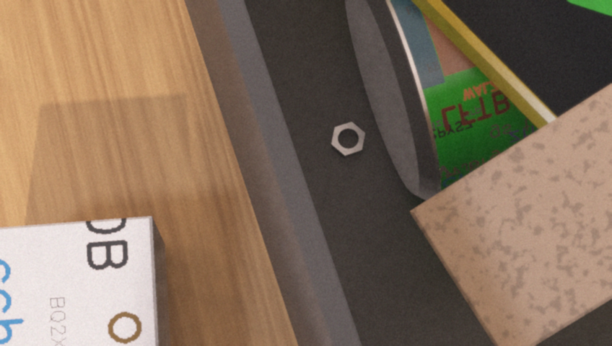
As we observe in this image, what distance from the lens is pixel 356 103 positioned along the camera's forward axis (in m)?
0.455

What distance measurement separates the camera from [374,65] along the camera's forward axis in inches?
16.36

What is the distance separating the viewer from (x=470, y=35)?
0.374 meters

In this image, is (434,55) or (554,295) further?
(434,55)

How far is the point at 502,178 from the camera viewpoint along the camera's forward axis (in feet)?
1.061

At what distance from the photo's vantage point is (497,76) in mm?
373

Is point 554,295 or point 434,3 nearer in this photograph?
point 554,295

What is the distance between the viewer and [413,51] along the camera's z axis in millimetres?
382

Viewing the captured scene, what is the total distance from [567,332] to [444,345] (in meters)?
0.038

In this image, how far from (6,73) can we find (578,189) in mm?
214

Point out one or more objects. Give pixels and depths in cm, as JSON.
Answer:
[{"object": "nut", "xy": [348, 130], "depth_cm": 45.0}]

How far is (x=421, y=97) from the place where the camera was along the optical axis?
382 mm

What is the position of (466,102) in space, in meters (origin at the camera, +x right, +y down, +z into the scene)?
(0.043, -0.019, 0.384)

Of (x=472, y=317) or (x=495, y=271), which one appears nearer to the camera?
(x=495, y=271)

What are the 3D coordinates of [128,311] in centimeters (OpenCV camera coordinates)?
(-4.9, 3.9, 40.1)

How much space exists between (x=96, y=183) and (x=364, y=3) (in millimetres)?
110

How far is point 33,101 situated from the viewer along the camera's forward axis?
1.506 feet

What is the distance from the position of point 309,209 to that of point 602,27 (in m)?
0.141
